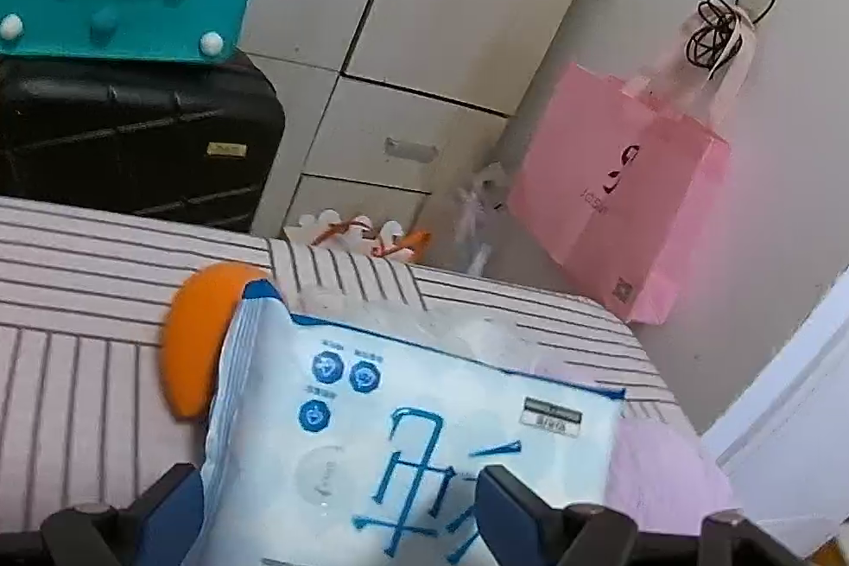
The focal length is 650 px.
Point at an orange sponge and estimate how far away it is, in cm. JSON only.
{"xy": [205, 302], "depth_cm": 18.9}
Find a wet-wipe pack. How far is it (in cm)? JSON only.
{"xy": [350, 442], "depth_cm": 15.8}
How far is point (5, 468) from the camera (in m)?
0.16
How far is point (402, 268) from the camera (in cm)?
30.7
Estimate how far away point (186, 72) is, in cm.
69.9
